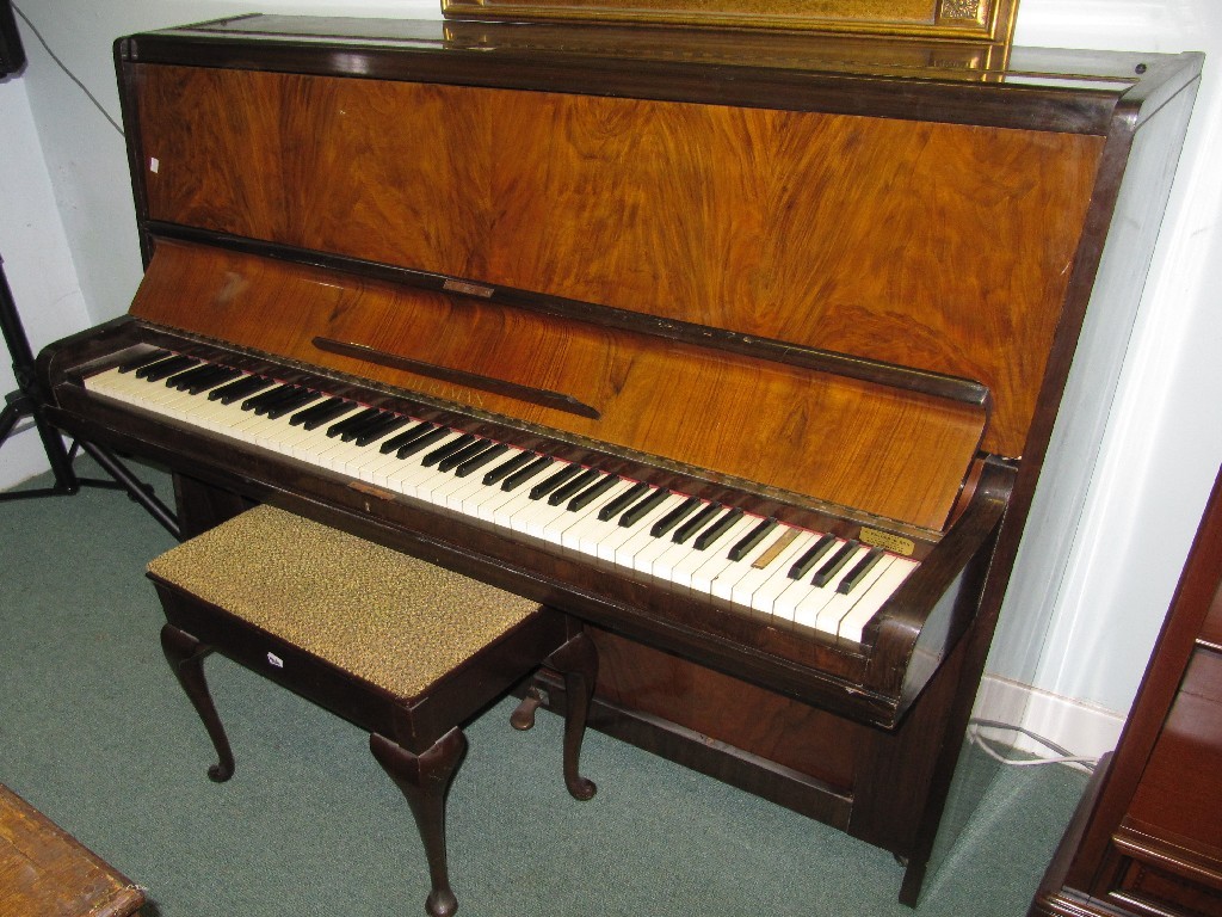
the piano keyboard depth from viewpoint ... 181 cm
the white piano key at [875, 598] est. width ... 2 cm
